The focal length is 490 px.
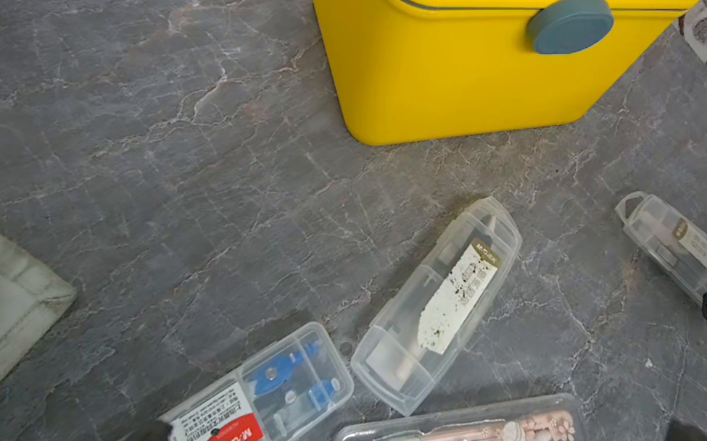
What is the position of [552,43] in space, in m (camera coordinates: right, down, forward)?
(0.108, -0.089, 0.242)

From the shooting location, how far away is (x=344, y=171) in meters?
0.310

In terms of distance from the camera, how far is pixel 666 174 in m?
0.368

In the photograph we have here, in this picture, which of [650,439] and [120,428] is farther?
[650,439]

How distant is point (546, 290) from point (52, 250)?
275 millimetres

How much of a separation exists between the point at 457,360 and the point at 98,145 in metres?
0.229

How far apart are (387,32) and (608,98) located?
259 millimetres

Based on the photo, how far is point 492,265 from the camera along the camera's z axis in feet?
0.937

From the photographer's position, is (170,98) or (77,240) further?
(170,98)

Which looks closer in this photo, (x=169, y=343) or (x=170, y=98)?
(x=169, y=343)

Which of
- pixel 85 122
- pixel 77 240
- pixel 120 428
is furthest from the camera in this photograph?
pixel 85 122

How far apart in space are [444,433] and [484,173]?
0.523ft

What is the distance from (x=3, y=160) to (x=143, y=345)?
118mm

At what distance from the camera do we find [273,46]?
338 millimetres

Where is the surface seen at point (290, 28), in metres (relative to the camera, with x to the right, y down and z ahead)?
(-0.043, -0.130, 0.348)

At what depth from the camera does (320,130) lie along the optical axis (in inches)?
12.54

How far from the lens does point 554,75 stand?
28.8 cm

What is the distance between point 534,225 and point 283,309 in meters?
0.174

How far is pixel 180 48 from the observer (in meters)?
0.322

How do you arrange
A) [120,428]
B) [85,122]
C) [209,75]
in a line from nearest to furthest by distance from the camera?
[120,428] → [85,122] → [209,75]

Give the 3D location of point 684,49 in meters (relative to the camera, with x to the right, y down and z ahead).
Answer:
(0.337, -0.162, 0.441)

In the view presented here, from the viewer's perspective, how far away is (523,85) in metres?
0.292

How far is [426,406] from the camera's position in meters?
0.267
